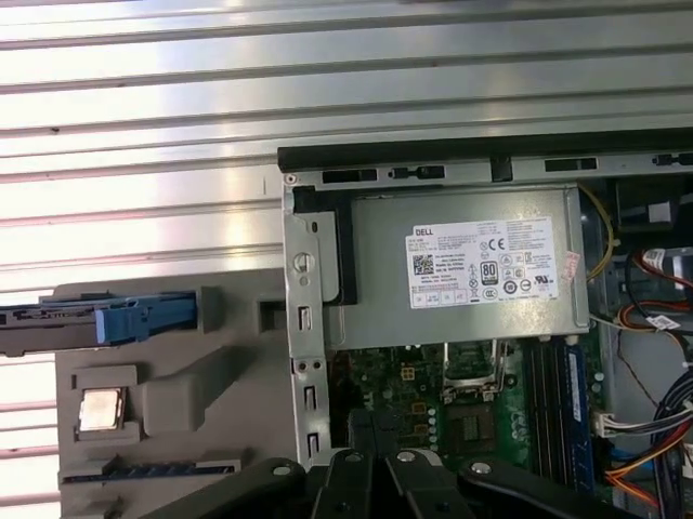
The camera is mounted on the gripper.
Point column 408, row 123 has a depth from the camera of 39 cm.
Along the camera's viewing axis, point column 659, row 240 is 31 cm out.
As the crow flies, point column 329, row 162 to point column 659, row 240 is 26 cm.
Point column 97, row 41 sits 38 cm from the camera.
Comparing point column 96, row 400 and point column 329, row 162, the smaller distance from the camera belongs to point column 329, row 162.
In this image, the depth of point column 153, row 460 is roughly 36 cm.
